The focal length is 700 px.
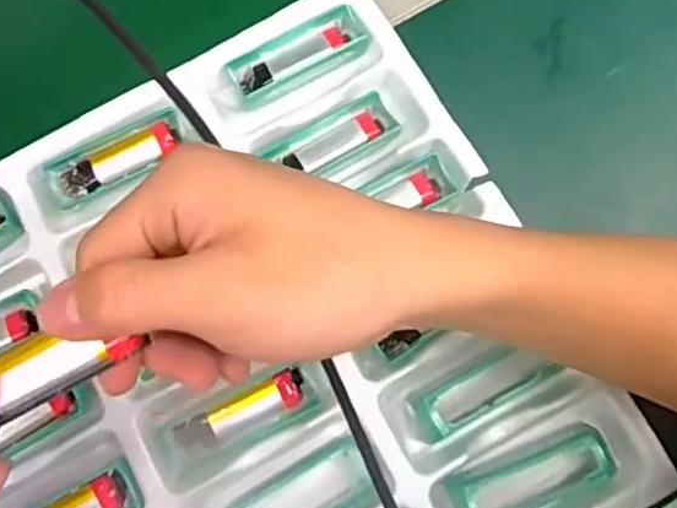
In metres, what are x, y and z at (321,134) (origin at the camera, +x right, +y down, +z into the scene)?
(-0.010, -0.068, 0.388)

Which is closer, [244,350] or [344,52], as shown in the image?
[244,350]

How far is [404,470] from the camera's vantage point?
354 mm

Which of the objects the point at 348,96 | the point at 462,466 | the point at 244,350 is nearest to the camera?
the point at 244,350

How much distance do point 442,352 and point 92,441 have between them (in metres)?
0.187

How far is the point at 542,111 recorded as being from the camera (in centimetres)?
41.5

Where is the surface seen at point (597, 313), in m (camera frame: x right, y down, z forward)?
(0.091, 0.020, 0.256)

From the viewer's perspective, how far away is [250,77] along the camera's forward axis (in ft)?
1.289

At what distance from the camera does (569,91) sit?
0.414 meters

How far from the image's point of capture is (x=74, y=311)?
0.190m

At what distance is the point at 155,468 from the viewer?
353 millimetres

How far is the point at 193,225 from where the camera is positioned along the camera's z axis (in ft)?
0.650

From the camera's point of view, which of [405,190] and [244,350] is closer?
[244,350]

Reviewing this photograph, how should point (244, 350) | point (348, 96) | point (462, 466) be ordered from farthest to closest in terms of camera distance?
1. point (348, 96)
2. point (462, 466)
3. point (244, 350)

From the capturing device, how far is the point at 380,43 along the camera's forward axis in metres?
0.391

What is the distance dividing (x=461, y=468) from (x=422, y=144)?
0.547 feet

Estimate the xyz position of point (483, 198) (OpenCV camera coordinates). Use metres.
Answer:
(0.076, -0.031, 0.372)

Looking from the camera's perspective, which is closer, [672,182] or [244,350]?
[244,350]

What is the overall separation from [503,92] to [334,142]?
0.110 meters

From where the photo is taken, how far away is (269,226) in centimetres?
19.6

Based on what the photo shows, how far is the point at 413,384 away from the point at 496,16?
22.4cm

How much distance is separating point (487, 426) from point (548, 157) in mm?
158

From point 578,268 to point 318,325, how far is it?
0.106 meters
